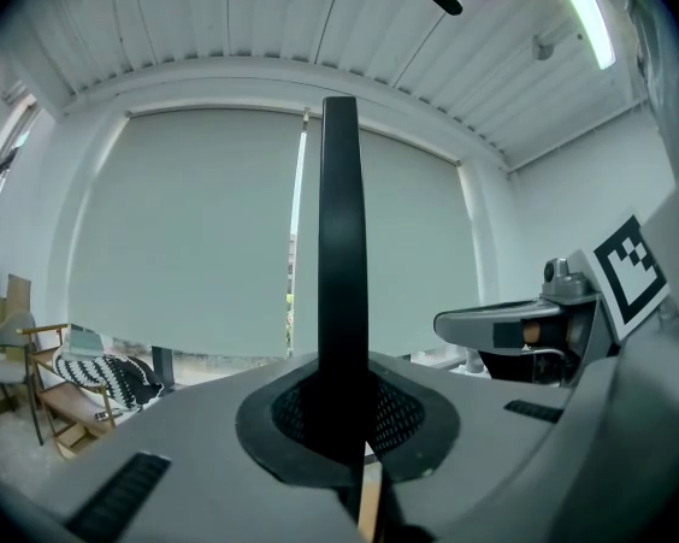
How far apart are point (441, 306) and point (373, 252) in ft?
2.699

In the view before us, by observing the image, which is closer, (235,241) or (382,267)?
(235,241)

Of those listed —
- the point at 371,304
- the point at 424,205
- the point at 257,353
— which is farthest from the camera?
the point at 424,205

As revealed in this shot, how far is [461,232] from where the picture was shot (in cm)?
172.3

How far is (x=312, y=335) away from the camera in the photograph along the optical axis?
1.171 meters

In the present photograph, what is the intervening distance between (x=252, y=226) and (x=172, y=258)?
23.09 inches

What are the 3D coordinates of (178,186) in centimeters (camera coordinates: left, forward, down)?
(117.7, 98.8, -61.1)

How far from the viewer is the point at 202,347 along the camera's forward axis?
95.8 cm

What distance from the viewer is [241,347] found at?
103.2 cm

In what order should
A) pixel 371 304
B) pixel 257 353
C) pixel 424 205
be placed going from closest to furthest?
pixel 257 353, pixel 371 304, pixel 424 205

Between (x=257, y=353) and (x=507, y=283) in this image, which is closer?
(x=257, y=353)

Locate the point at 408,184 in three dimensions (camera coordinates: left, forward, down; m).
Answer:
(-0.665, 1.571, -0.826)

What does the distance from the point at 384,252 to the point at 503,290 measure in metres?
1.491

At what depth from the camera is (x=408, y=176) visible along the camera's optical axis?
1.589 metres

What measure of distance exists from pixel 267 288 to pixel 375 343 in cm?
85.2

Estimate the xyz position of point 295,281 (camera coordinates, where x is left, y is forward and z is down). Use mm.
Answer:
(289, 1178, 65)

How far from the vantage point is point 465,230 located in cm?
175.0

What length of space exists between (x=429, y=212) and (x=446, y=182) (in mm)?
577

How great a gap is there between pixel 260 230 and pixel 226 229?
0.230 metres

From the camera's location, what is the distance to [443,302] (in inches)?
60.28

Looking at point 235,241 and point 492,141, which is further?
point 492,141

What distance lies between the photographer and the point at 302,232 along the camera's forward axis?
122.7 centimetres

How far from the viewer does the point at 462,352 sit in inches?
67.82
